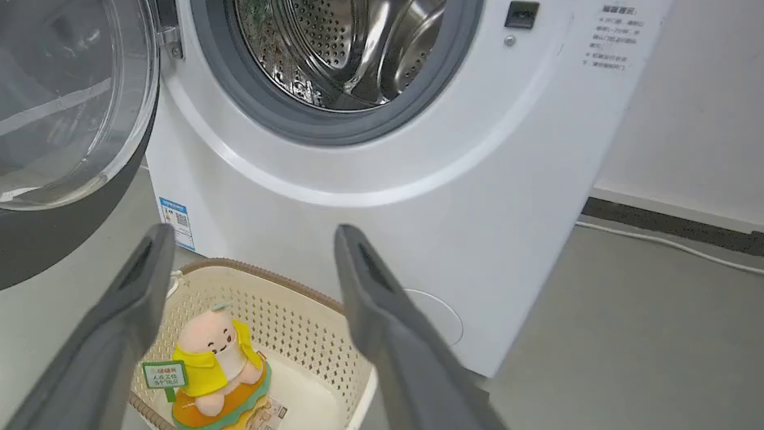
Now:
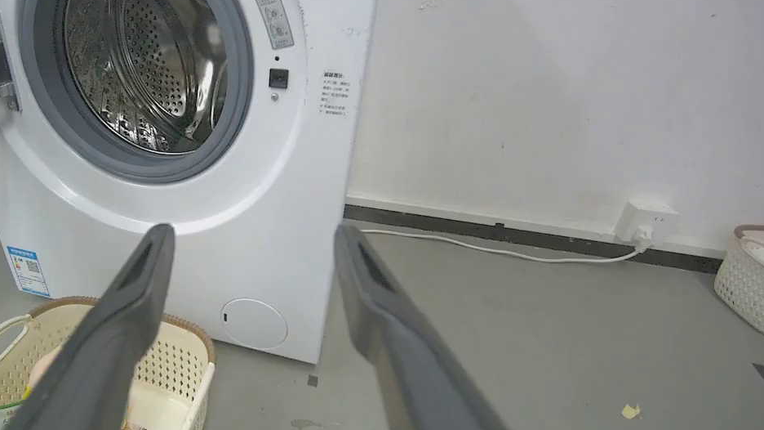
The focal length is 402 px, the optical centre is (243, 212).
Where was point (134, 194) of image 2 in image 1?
[297, 156]
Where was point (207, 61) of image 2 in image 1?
[383, 2]
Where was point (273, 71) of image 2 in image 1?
[514, 4]
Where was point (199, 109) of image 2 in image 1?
[364, 60]
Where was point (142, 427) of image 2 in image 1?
[282, 406]
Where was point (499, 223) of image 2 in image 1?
[758, 232]
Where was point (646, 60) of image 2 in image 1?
out of view
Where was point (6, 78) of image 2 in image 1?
[173, 21]
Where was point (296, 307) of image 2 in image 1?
[481, 311]
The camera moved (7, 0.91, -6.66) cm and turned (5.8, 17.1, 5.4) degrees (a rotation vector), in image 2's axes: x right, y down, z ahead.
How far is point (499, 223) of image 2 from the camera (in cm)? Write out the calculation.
Same point in image 1: (758, 232)
Lens distortion: too large to triangulate
Depth by eye ≈ 99.5 cm
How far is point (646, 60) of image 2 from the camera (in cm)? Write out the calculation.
Same point in image 1: out of view, so can't triangulate
Depth by eye ≈ 75.3 cm
